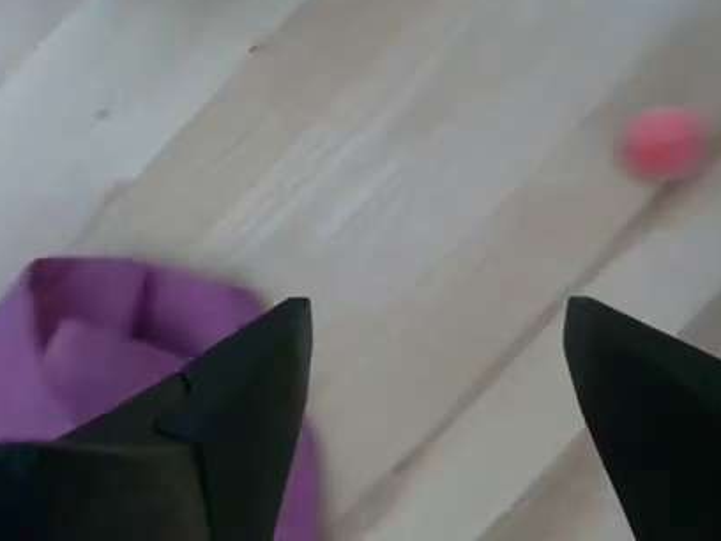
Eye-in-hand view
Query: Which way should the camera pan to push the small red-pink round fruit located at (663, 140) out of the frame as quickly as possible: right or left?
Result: left
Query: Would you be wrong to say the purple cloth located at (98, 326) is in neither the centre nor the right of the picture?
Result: no
